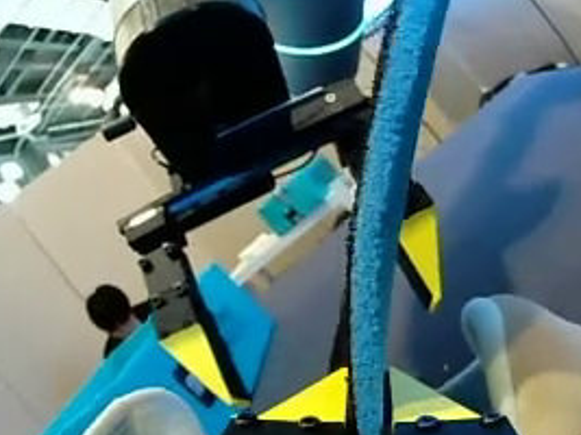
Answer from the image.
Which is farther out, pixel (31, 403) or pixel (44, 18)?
Pixel (44, 18).
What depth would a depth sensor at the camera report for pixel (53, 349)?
2.07 meters.
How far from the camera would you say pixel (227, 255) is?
2.79 meters.
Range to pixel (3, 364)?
1.79 meters.
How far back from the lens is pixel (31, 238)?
2.32 meters.
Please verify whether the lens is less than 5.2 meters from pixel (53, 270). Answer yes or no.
Yes.
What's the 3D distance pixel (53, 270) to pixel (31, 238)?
0.22 meters.
